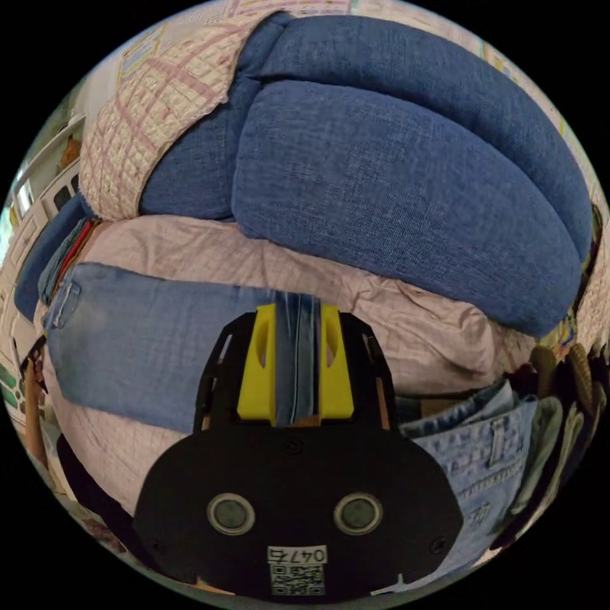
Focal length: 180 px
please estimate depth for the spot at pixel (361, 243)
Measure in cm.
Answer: The spot at pixel (361, 243) appears at a camera distance of 28.2 cm.
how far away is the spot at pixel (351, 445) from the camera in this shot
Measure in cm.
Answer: The depth of the spot at pixel (351, 445) is 4.6 cm.
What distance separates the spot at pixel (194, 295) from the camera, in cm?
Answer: The spot at pixel (194, 295) has a depth from the camera of 30.5 cm.
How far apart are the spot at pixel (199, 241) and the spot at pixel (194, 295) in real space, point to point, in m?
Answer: The vector from the spot at pixel (199, 241) to the spot at pixel (194, 295) has a length of 0.158 m.
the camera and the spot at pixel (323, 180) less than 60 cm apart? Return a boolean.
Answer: True
